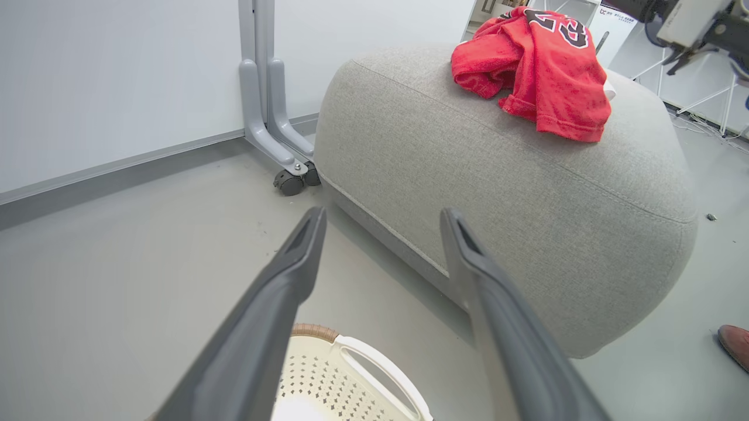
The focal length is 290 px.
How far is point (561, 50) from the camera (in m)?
0.31
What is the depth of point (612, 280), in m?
0.30
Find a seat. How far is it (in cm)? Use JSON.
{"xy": [527, 205], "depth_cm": 32.3}
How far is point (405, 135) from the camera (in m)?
0.39
